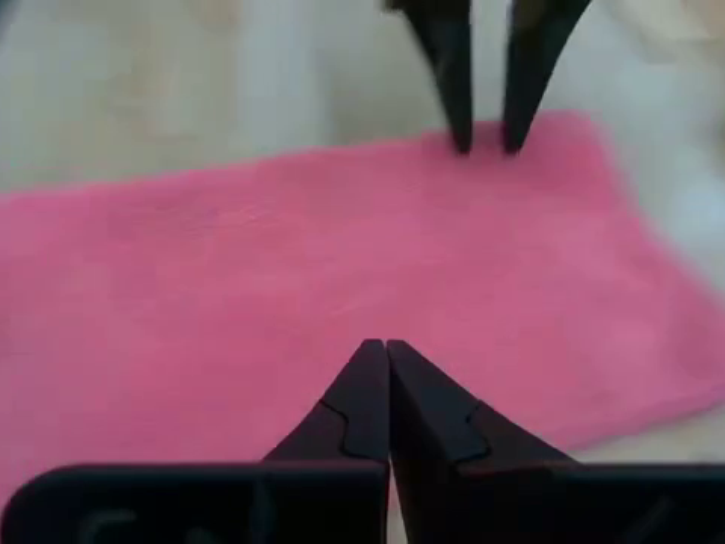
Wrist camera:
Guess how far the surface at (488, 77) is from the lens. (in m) 0.295
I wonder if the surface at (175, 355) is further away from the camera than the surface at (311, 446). Yes.
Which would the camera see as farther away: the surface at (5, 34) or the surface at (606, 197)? surface at (5, 34)
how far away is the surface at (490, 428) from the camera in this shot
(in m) 0.068
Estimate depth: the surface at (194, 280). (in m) 0.196
